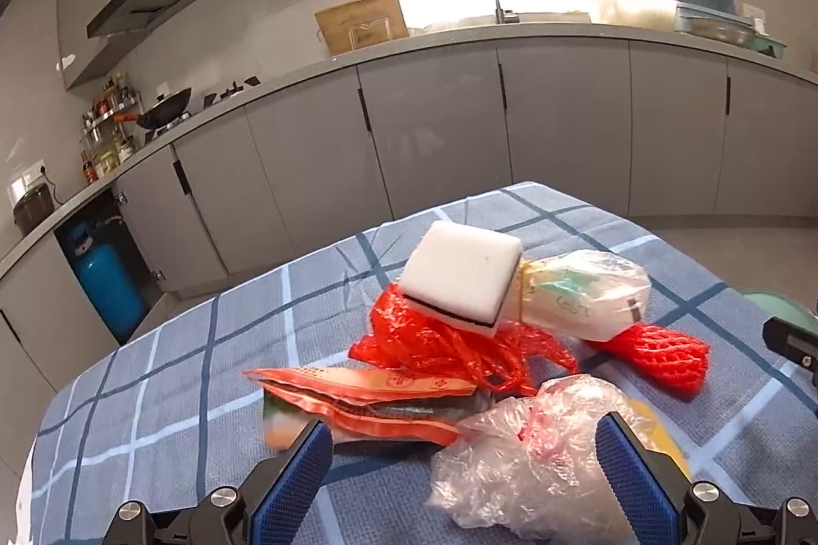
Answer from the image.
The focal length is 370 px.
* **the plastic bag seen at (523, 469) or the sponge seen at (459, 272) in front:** plastic bag
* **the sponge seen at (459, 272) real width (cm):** 5.9
